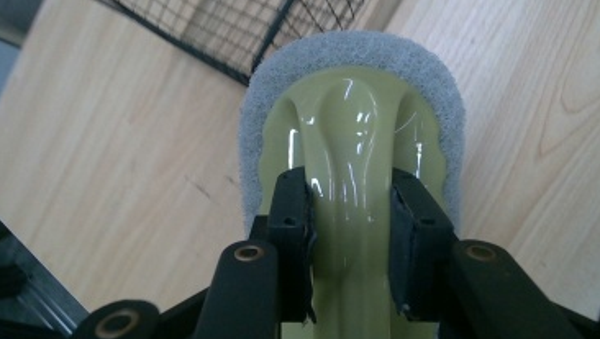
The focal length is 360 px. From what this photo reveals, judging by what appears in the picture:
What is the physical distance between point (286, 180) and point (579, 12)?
215mm

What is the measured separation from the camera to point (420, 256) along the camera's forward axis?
7.6 cm

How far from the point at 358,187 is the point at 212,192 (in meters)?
0.208

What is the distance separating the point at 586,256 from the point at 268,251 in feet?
0.657

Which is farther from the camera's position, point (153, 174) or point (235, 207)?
point (153, 174)

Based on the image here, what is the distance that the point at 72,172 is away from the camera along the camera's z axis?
344 mm

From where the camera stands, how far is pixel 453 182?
0.448 feet

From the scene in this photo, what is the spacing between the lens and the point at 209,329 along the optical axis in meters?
0.053

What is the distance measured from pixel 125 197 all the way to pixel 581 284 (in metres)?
0.334

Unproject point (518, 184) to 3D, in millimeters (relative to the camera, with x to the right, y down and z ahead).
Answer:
(127, 9, 203)

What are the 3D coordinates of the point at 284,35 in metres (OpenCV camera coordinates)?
(-0.011, -0.100, 0.267)

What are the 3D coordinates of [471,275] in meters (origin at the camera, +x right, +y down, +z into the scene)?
(0.031, 0.020, 0.064)

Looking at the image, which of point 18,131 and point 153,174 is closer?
point 153,174

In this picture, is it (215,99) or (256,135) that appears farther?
(215,99)

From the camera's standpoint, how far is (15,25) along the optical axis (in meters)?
1.394

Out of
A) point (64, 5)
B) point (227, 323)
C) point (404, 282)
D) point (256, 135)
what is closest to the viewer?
point (227, 323)

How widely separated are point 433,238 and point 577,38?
20.2 cm

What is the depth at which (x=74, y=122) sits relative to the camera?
13.79 inches

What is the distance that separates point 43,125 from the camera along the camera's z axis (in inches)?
14.52

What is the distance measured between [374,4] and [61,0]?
0.331 metres

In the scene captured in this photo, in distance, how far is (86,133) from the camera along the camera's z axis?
342 mm

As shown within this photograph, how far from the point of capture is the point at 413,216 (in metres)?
0.077

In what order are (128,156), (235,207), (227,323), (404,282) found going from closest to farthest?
(227,323), (404,282), (235,207), (128,156)
